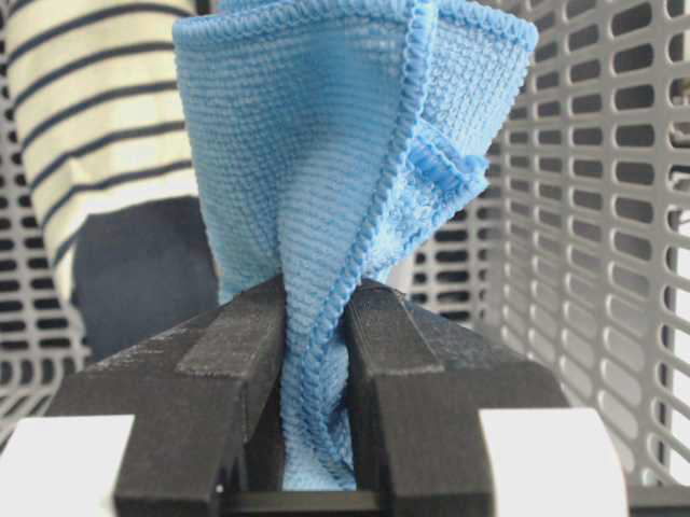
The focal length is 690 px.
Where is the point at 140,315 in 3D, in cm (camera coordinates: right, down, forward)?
(-8.8, 2.8, 31.5)

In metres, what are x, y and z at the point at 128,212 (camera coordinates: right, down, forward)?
(-0.094, -0.019, 0.315)

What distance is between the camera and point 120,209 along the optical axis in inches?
12.39

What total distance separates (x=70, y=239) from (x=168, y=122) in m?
0.07

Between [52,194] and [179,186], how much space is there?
59 mm

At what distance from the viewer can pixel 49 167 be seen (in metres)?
0.32

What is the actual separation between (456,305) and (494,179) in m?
0.09

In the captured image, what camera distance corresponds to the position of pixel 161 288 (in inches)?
12.45

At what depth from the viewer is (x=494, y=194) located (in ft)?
1.44

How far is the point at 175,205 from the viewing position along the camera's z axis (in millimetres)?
318

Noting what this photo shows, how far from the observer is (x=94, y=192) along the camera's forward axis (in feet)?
1.03

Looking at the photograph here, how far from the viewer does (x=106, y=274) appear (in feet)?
1.03

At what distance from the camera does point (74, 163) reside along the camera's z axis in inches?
12.28

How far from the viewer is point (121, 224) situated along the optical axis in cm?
31.5

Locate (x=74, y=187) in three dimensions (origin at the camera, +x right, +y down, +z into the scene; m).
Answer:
(-0.118, -0.030, 0.313)
